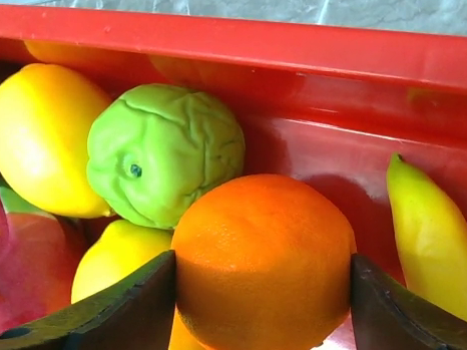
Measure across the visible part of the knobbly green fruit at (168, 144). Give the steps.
Real size ≈ 6.3 cm
Edges: (102, 197), (220, 103)
Apparent size = √((220 − 102)² + (197 − 103)²) = 151 px
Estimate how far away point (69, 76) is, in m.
0.193
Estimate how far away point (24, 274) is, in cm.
18.5
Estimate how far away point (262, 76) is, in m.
0.135
